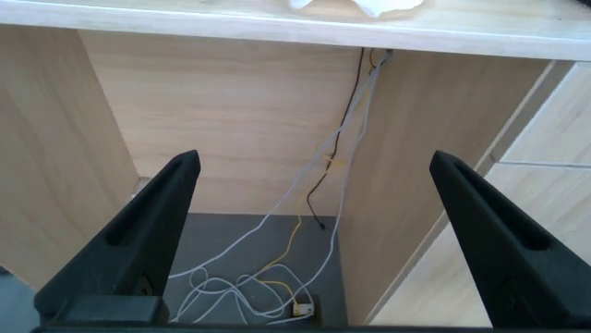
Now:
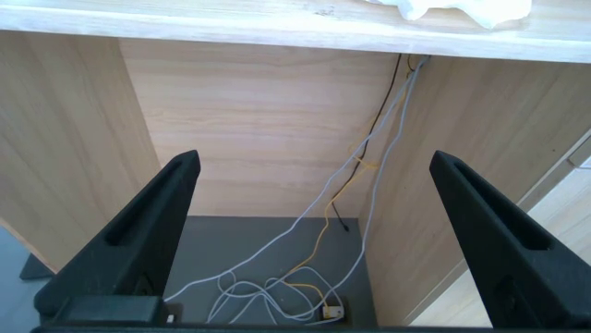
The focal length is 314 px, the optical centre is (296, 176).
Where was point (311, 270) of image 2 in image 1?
[284, 267]
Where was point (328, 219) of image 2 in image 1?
[300, 217]
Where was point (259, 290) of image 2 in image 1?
[230, 287]
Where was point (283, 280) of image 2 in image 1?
[255, 277]
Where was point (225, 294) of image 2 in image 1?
[196, 290]
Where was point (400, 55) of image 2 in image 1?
[362, 51]
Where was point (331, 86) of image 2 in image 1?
[297, 83]
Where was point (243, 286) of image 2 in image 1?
[215, 282]
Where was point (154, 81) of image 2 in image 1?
[120, 76]
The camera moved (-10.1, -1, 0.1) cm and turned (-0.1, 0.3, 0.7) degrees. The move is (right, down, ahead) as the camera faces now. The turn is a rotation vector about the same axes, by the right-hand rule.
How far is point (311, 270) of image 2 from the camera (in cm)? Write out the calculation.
In image 1: (284, 267)
Lens distortion: small
Corrected for the turn = (284, 267) rotated by (0.1, -0.3, -0.7) degrees = (283, 267)
Disparity in x = 283 - 311 = -28 px
Pixels from centre = 283 - 296 = -13 px
Depth = (focal length * move right - pixels from centre * move ahead) / disparity = (314 * (-10.1) - (-13) * 0.1) / (-28) = (-3171.4 - (-1.3)) / (-28) = -3170.1 / (-28) = 113.2 cm
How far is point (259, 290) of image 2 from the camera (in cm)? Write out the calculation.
In image 1: (230, 287)
Lens distortion: small
Corrected for the turn = (230, 287) rotated by (0.1, -0.3, -0.7) degrees = (230, 287)
Disparity in x = 230 - 259 = -29 px
Pixels from centre = 230 - 296 = -66 px
Depth = (focal length * move right - pixels from centre * move ahead) / disparity = (314 * (-10.1) - (-66) * 0.1) / (-29) = (-3171.4 - (-6.6)) / (-29) = -3164.8 / (-29) = 109.1 cm
